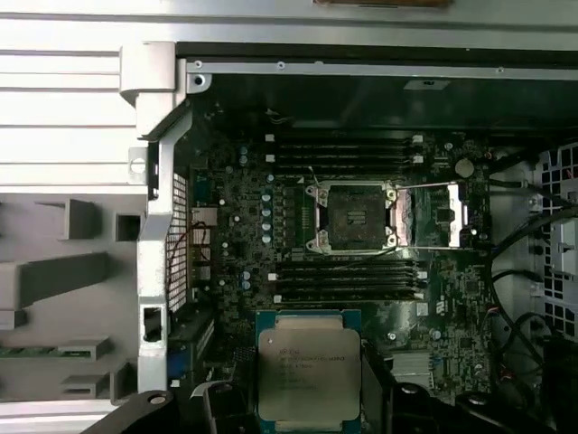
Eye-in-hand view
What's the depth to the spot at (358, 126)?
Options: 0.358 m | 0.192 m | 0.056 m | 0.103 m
0.358 m
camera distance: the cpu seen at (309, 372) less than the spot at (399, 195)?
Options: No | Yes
Yes
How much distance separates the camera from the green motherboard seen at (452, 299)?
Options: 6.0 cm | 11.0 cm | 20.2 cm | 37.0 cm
37.0 cm
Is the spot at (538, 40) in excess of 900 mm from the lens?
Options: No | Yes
No
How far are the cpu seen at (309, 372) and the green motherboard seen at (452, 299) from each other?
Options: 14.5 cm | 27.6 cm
27.6 cm
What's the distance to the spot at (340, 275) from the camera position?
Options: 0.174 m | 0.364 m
0.364 m
